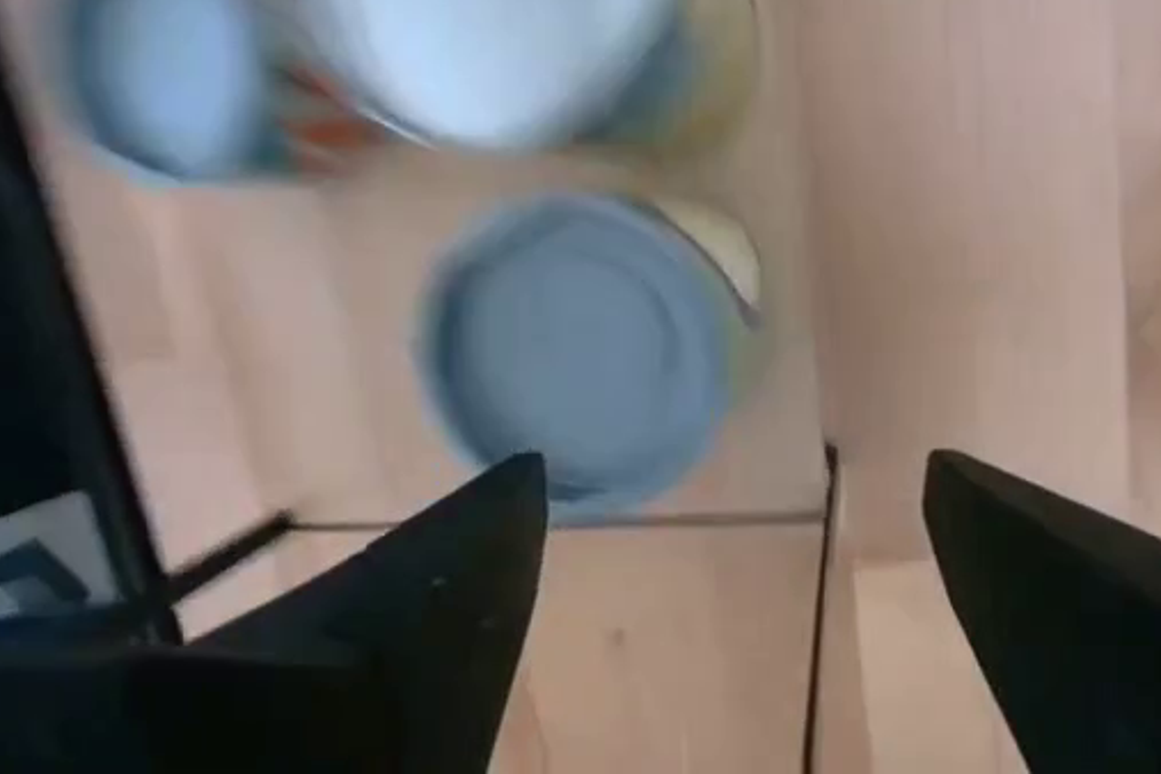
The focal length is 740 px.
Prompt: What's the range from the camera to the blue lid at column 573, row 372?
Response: Roughly 14.9 cm

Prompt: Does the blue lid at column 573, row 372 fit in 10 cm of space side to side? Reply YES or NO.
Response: YES

